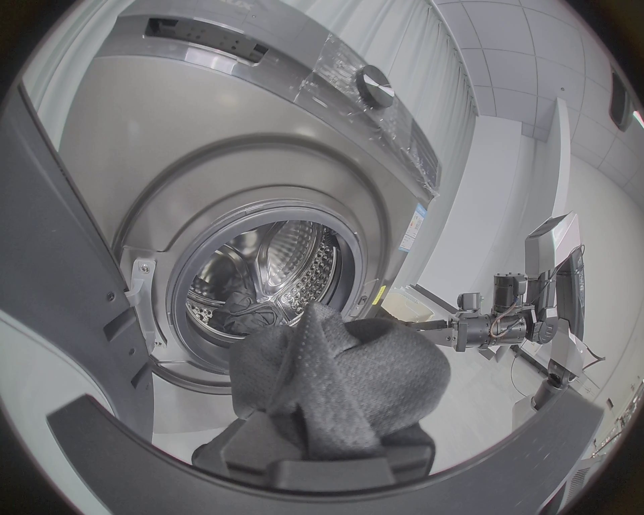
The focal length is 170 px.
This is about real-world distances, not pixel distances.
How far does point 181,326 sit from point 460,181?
2980 mm

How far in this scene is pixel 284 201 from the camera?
0.612ft

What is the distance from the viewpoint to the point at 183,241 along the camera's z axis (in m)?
0.144

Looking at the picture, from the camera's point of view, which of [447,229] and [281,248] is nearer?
[281,248]

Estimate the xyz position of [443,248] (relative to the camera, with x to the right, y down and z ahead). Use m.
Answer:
(1.702, -0.123, 2.129)

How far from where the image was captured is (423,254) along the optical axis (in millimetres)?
2048

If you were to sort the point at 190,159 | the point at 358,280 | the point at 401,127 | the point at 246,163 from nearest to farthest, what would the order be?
the point at 190,159, the point at 246,163, the point at 401,127, the point at 358,280

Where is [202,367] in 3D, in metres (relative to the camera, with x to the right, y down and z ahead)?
(-0.193, 0.179, 0.219)

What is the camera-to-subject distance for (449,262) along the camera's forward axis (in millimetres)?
2065

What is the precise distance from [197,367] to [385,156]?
0.436 meters

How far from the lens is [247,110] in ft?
0.382

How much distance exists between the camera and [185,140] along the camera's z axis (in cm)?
10.2

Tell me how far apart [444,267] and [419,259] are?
50.0 centimetres

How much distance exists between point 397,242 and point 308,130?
27.9 centimetres

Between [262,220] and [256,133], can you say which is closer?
[256,133]

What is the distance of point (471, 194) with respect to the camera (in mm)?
1822

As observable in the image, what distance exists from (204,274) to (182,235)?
1.351ft

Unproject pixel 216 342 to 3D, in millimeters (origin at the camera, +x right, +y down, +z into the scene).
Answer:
(-196, 158, 275)

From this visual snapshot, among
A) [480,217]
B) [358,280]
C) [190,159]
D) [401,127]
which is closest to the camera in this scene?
[190,159]

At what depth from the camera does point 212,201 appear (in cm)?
14.8

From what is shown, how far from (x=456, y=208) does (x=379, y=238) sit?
8.203ft

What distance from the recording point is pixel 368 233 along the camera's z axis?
0.301 meters

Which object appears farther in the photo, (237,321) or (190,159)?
(237,321)
